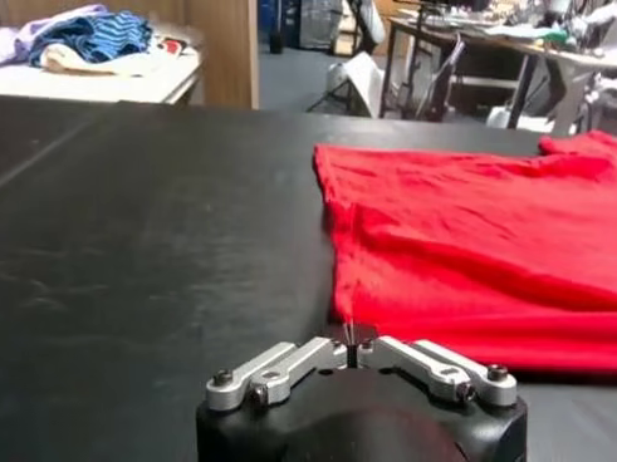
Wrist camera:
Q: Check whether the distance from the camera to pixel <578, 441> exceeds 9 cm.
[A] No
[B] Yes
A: B
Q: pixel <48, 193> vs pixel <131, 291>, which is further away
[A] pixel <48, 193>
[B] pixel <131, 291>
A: A
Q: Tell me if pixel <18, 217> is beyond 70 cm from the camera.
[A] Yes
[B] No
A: B
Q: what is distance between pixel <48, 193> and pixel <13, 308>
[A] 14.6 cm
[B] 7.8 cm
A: A
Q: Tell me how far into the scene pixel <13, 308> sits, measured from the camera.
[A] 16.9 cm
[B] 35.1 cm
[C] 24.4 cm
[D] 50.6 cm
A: C
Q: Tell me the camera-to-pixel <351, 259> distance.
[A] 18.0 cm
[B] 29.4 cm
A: B
